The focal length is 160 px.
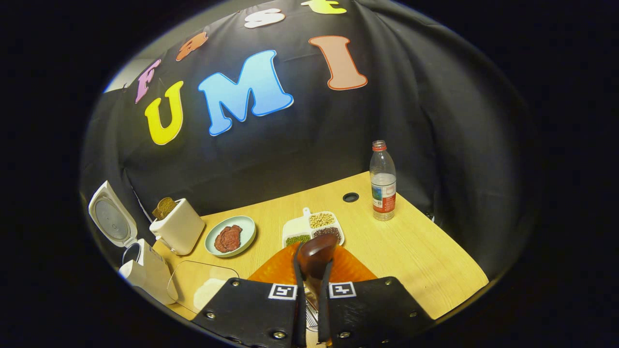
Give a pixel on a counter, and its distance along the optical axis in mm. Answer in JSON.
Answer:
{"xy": [425, 261], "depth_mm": 203}

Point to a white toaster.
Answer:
(176, 232)

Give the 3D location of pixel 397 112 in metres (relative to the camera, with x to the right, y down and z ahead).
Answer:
(0.328, -0.275, 0.465)

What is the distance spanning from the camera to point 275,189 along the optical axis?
0.585 meters

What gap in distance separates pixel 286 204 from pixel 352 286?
0.505m

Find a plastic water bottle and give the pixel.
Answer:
[383,181]

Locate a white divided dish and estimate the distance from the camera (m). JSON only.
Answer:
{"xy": [313, 228], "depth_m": 0.397}

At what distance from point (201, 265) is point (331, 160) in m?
0.632

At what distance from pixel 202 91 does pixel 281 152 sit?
432mm

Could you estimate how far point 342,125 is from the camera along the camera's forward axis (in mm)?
502

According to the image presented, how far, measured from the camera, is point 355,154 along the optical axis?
0.556m

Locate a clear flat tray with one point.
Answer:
(203, 287)

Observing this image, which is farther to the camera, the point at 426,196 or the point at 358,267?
the point at 426,196

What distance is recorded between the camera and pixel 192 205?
1.907ft

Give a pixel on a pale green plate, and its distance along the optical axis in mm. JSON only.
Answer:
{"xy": [231, 235], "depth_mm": 426}

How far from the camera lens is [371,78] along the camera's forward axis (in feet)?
1.394

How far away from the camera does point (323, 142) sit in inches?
20.57

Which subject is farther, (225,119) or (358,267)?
(225,119)

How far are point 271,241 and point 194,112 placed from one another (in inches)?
23.37

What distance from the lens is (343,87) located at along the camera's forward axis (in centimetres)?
43.9

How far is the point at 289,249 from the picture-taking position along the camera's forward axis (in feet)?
0.394

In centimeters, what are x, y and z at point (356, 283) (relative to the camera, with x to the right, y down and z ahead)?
(2.6, 6.8, 6.4)

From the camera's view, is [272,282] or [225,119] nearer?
[272,282]
